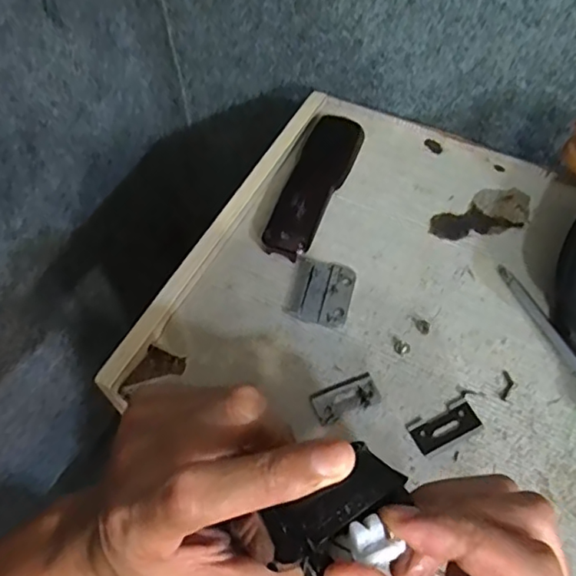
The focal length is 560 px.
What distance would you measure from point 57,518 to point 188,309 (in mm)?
149

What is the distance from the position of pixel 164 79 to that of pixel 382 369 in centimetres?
43.7

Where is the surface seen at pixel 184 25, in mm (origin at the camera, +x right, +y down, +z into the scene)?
(-101, -256, 547)

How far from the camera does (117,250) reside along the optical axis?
0.704 m

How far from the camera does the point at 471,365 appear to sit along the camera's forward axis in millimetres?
352

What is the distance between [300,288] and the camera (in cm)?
38.2

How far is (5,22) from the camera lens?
1.494 feet

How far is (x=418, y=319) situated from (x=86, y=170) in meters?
0.418

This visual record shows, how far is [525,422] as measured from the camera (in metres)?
0.332

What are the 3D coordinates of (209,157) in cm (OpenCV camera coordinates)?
(-10.2, -16.9, 72.3)

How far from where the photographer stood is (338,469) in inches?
6.81

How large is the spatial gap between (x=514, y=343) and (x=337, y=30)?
0.962 ft

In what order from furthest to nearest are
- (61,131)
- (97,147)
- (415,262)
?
(97,147) > (61,131) > (415,262)

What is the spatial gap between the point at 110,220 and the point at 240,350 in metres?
0.391

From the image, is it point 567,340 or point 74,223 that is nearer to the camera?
point 567,340

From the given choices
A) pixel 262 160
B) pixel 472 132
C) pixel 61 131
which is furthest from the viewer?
pixel 61 131

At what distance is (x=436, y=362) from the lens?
354 mm

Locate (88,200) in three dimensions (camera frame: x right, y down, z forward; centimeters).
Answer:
(-22.5, -9.9, 63.2)

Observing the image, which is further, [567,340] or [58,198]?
[58,198]

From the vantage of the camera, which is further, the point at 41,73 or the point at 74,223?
the point at 74,223

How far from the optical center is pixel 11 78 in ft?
1.570

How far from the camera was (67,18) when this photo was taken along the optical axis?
0.512 m

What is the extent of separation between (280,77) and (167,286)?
0.894 ft
